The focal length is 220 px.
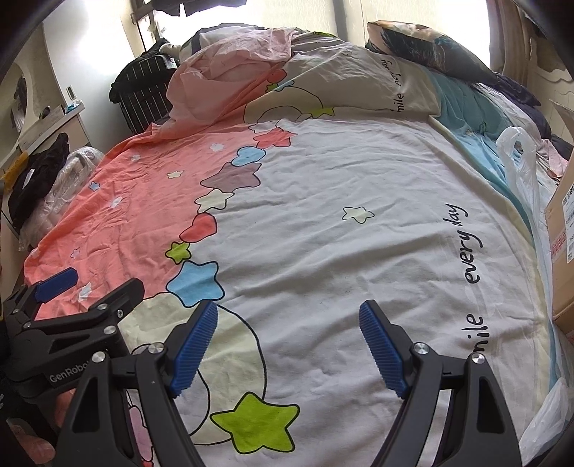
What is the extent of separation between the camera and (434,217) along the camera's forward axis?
20.6cm

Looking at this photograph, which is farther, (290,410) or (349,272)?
(349,272)

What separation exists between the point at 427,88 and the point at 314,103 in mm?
288

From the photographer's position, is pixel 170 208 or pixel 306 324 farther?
pixel 170 208

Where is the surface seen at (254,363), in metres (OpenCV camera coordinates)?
(-0.025, 0.089, 0.149)

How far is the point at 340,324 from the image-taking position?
15.9cm

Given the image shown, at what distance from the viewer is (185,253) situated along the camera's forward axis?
229 millimetres

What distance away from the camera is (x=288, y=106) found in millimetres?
434

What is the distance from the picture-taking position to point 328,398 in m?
0.125

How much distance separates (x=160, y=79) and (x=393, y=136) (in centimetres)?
90.9

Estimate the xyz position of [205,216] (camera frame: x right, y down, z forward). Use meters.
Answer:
(-0.102, -0.036, 0.260)

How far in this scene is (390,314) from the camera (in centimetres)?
15.7

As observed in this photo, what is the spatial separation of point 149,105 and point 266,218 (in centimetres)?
92.8

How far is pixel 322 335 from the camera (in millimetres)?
156

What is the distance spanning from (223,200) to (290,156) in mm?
126

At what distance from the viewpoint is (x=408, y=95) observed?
356 mm

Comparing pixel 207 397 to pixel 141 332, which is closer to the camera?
pixel 207 397

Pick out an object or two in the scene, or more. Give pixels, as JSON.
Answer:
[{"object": "cardboard box", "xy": [563, 251]}, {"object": "white plastic bag", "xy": [520, 161]}, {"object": "patterned pillow", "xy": [430, 50]}]
